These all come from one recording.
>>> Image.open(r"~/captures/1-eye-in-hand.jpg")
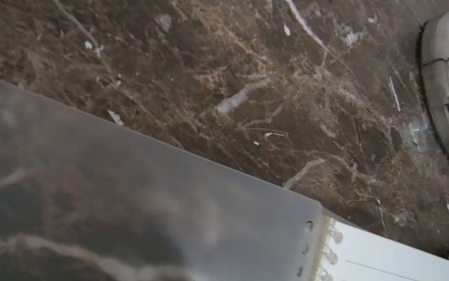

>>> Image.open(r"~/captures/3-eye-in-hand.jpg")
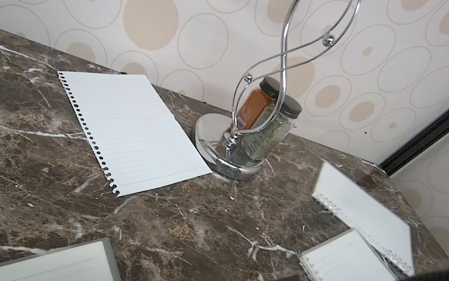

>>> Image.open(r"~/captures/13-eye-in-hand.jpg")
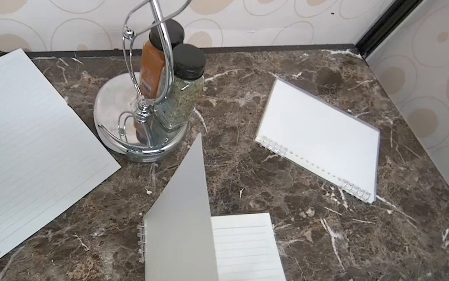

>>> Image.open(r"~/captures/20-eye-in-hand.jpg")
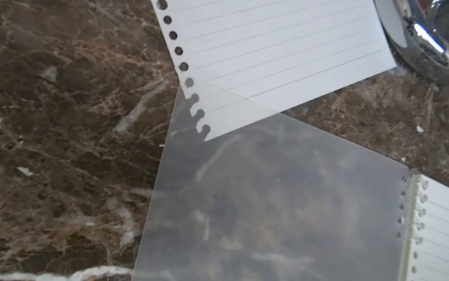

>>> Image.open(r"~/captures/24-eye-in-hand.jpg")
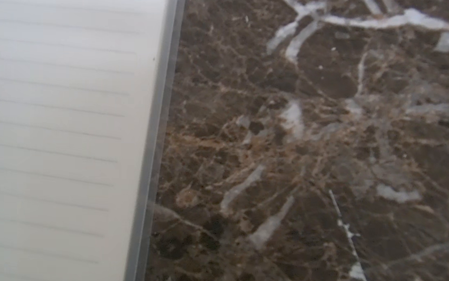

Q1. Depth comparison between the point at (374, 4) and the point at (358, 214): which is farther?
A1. the point at (374, 4)

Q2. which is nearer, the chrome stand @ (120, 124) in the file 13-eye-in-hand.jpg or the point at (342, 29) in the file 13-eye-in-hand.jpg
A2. the chrome stand @ (120, 124) in the file 13-eye-in-hand.jpg

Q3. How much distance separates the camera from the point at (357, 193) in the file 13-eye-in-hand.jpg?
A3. 47.3 centimetres

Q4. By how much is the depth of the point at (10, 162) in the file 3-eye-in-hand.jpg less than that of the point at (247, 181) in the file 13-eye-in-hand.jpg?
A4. 14.5 centimetres

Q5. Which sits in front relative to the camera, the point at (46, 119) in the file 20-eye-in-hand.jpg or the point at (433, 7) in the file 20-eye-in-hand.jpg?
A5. the point at (46, 119) in the file 20-eye-in-hand.jpg

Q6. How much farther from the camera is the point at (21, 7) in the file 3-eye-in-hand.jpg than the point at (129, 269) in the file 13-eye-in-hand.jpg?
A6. 15.1 centimetres

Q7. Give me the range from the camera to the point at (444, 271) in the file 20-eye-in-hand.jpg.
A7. 24.0 centimetres

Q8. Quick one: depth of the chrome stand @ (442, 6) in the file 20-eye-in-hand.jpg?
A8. 26.6 centimetres

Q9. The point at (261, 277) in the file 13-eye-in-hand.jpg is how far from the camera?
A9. 35.4 centimetres

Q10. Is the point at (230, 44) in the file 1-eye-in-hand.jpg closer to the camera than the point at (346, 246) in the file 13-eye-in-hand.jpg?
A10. yes

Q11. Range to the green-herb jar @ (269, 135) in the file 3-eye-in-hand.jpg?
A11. 47.4 centimetres

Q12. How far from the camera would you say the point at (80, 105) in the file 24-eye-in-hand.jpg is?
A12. 10.9 centimetres

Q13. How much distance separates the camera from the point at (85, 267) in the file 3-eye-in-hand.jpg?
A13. 24.6 centimetres

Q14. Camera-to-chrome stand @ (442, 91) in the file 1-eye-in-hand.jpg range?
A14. 27.0 centimetres

